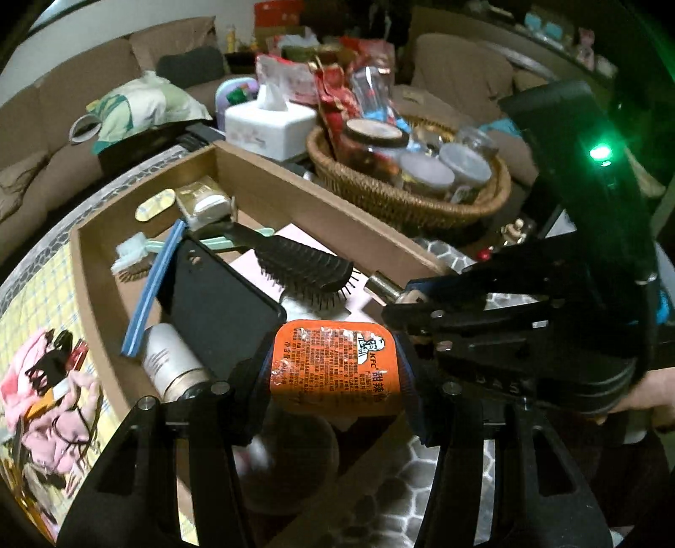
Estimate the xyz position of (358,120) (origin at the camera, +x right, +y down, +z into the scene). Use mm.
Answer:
(33, -226, 340)

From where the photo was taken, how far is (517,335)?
80 millimetres

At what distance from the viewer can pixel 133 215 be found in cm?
24.7

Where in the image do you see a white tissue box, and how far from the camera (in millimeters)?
(270, 126), 366 millimeters

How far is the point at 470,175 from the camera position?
313 millimetres

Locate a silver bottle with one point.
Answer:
(168,358)

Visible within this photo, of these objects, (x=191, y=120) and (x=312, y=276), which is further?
(x=191, y=120)

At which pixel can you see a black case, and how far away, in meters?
(220, 304), 0.192 meters

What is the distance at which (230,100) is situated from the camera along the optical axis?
0.459m

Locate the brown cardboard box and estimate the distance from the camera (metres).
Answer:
(295, 197), 0.247 metres

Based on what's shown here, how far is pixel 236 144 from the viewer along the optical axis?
431 mm

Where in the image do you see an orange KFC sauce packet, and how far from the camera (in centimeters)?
[333, 358], 10.4 centimeters

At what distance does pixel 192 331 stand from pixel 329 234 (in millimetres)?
152

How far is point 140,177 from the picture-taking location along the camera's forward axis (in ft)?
1.306

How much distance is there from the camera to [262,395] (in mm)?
84

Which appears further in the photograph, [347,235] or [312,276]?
[347,235]

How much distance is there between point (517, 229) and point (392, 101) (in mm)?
364

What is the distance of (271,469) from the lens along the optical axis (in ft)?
0.382

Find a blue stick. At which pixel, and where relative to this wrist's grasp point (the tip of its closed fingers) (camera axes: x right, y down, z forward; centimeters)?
(155, 282), offset (-15.9, -2.5, 6.1)

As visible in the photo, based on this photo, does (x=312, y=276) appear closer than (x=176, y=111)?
Yes

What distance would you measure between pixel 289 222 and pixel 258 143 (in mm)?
226

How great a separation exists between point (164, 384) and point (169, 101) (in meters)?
0.981

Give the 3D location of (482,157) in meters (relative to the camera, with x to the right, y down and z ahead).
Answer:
(0.236, -0.185, 0.343)
